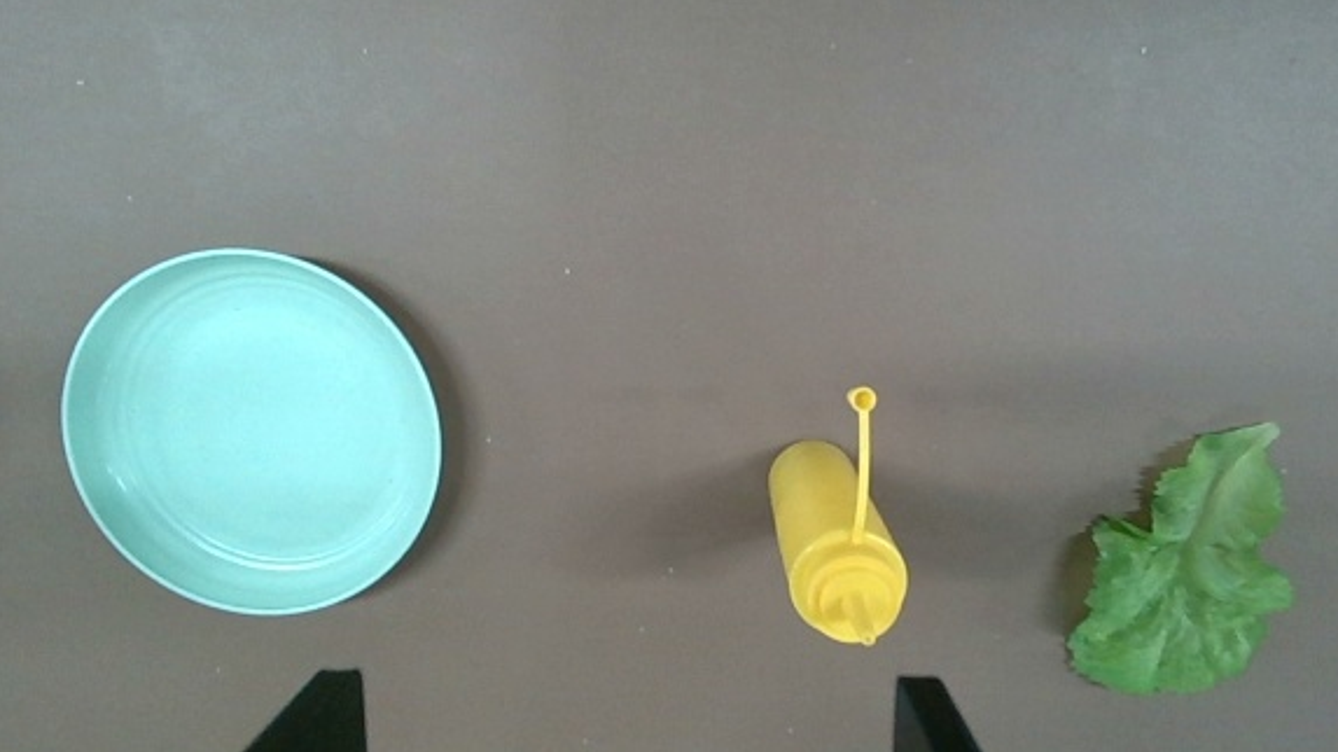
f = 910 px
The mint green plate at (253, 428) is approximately 19.8 centimetres in width.
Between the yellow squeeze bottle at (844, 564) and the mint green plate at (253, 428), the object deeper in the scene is the mint green plate.
